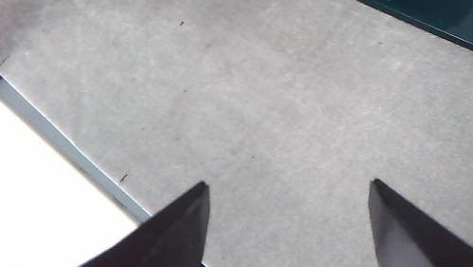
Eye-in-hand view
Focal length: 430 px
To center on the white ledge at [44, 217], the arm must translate left.
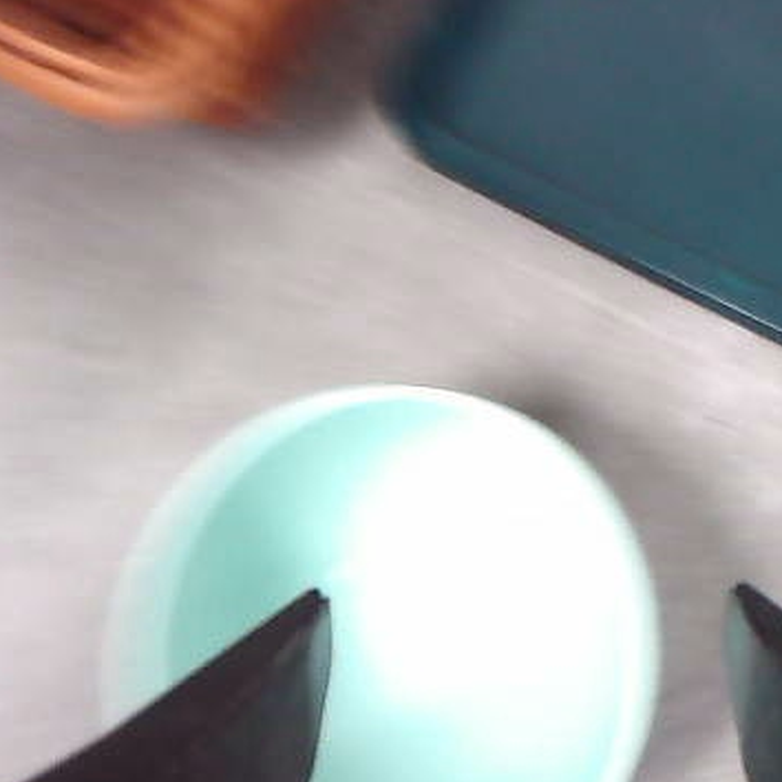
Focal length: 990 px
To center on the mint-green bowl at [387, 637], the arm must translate left.
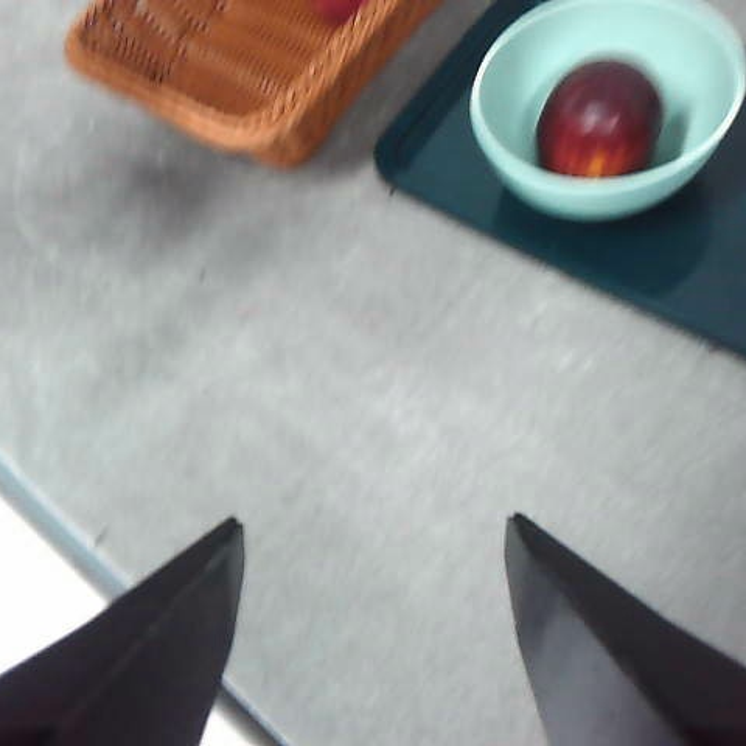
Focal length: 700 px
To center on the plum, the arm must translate right.
